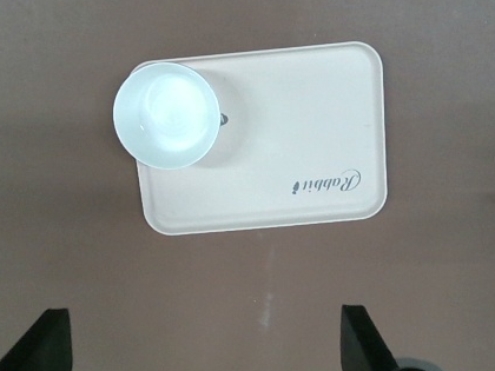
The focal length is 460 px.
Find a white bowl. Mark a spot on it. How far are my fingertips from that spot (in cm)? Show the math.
Where the fingertips would meet: pixel (208, 315), depth ≈ 16.4 cm
White bowl: pixel (166, 111), depth ≈ 54.0 cm
Forward = object depth - fingertip depth = 54.0 - 16.4 = 37.6 cm
Right of the fingertips ≈ -7.3 cm
Down from the fingertips ≈ -10.0 cm
Total distance = √(forward² + right² + down²) = √(37.6² + (-7.3)² + (-10.0)²) = 39.6 cm
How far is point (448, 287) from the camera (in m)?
0.597
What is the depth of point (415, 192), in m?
0.574
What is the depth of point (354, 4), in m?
0.532
